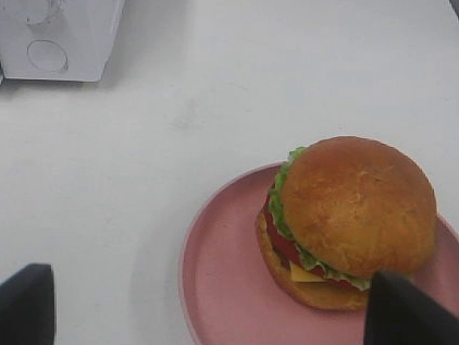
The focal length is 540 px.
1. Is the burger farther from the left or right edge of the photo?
Left
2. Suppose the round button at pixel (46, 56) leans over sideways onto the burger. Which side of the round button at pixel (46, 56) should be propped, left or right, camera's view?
Right
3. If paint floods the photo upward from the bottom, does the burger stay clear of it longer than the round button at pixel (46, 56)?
No
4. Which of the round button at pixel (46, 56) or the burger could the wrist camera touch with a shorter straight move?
The burger
